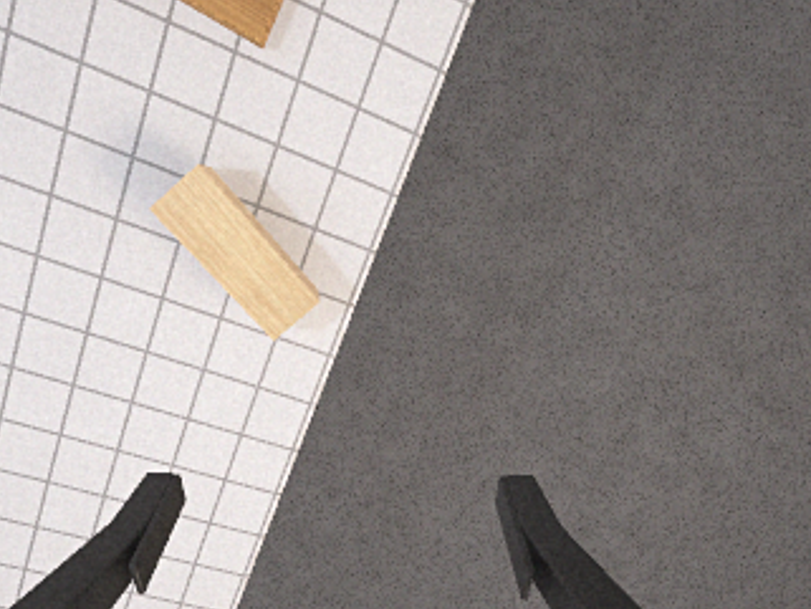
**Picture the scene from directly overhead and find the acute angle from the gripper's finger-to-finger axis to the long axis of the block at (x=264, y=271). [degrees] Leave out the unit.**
51

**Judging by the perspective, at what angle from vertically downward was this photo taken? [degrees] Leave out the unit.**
16

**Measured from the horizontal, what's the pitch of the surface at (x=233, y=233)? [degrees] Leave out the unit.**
1

